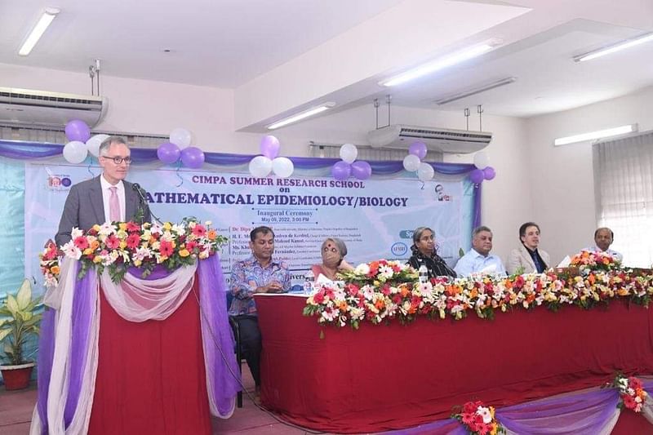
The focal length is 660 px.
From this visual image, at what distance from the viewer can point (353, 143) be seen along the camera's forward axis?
876 centimetres

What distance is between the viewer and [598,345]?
18.2 feet

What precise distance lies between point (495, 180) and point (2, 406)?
7.11 m

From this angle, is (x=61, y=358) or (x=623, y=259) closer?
(x=61, y=358)

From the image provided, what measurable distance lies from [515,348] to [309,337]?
5.60 feet

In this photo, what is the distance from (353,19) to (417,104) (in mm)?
3198

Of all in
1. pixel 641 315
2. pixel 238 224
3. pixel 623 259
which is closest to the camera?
pixel 641 315

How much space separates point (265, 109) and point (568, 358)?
13.4ft

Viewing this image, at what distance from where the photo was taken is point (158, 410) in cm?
372

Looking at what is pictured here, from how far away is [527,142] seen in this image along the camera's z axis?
1017 cm

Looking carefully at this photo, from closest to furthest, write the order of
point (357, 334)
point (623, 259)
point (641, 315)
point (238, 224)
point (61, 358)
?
1. point (61, 358)
2. point (357, 334)
3. point (641, 315)
4. point (238, 224)
5. point (623, 259)

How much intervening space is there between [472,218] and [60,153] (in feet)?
17.7

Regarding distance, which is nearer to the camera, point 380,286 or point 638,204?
point 380,286

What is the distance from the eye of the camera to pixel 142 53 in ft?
21.4

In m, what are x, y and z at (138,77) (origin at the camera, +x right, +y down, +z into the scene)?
(-2.11, -1.56, 7.41)

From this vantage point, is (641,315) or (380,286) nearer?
(380,286)

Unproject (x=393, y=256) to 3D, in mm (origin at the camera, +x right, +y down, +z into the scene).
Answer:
(840, 495, 8352)

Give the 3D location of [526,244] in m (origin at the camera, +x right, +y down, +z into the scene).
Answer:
(2.14, 0.29, 7.07)

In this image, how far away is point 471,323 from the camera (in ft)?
15.5

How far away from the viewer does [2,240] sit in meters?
6.25

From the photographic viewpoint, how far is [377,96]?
8.23 m

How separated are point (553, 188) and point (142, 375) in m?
7.61

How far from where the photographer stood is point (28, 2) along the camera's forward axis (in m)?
5.20
